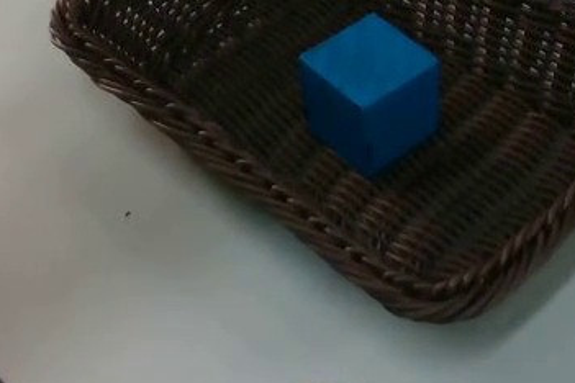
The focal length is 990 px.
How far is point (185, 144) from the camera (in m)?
0.453
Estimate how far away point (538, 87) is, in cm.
51.8
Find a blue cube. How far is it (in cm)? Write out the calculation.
Location: (369, 79)
Opposite edges: (336, 34), (409, 151)
Span in pixels = √((409 - 336)² + (151 - 34)²) = 138 px
True span ≈ 6.8 cm
Depth = focal length × true span / span in pixels = 990 × 6.8 / 138 = 48.8 cm
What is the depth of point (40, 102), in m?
0.557
